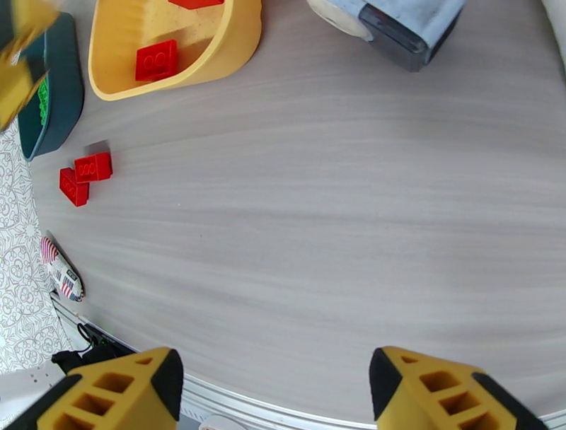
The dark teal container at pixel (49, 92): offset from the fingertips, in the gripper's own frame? Left 0.280 m, then up 0.109 m, then forward 0.228 m.
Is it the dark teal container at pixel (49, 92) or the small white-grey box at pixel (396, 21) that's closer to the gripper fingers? The small white-grey box.
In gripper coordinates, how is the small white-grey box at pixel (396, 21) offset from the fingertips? Right 0.055 m, then up 0.120 m, then forward 0.088 m.
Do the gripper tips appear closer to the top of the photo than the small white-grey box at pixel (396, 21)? No.
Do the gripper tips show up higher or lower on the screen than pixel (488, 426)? Higher.
